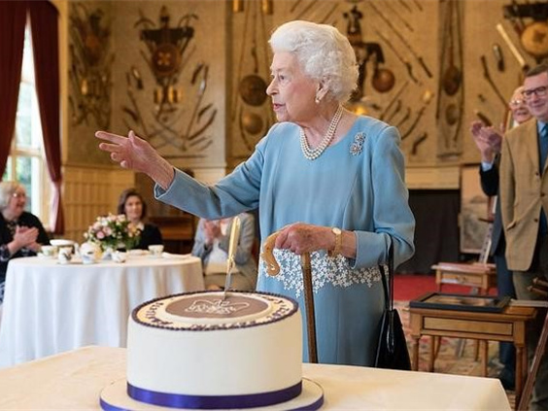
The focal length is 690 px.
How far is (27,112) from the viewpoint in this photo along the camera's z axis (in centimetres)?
1079

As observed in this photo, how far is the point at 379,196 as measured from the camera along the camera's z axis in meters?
1.73

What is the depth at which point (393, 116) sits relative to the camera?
39.8ft

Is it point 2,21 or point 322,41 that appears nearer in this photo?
point 322,41

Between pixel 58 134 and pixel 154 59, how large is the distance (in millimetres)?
2572

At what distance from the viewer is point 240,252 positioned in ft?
19.0

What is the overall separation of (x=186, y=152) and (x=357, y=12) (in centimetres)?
401

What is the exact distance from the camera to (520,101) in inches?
177

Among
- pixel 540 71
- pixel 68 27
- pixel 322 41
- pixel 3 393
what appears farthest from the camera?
pixel 68 27

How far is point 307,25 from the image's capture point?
1744mm

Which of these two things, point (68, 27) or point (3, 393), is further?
point (68, 27)

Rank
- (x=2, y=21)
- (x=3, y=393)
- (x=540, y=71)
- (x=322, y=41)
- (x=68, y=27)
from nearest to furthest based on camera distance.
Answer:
(x=3, y=393) < (x=322, y=41) < (x=540, y=71) < (x=2, y=21) < (x=68, y=27)

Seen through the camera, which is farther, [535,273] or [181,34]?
[181,34]

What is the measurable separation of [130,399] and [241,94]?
38.8ft

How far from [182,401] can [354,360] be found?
869mm

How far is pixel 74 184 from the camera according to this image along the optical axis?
11823 mm

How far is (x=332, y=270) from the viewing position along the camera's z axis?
5.79 feet

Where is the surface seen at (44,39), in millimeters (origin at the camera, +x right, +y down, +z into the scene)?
(-3558, -2573, 10739)

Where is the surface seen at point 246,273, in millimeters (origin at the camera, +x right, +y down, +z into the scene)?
(-231, 569, 5777)

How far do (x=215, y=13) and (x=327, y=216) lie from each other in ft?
37.3

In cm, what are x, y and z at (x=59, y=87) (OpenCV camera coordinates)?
(-347, -190, 1121)

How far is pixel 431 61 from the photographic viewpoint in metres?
11.9

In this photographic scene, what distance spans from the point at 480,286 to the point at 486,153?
1758mm
